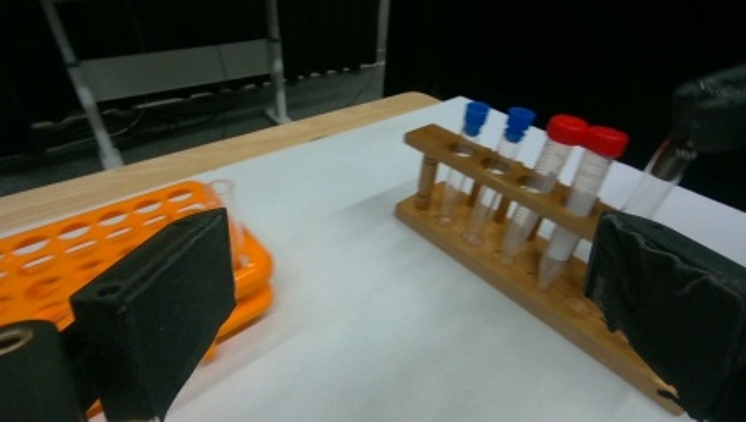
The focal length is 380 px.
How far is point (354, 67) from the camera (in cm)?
258.1
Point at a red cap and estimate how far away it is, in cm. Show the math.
Location: (569, 127)
Edges: (548, 123), (585, 135)
Size in pixels = √((585 − 548)² + (135 − 123)²) = 39 px
Real size ≈ 2.1 cm
Depth = focal length × real size / size in pixels = 380 × 2.1 / 39 = 20.5 cm
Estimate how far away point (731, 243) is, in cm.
35.4
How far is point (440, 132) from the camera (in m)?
0.31
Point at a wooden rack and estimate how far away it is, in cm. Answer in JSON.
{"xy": [558, 305], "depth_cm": 26.4}
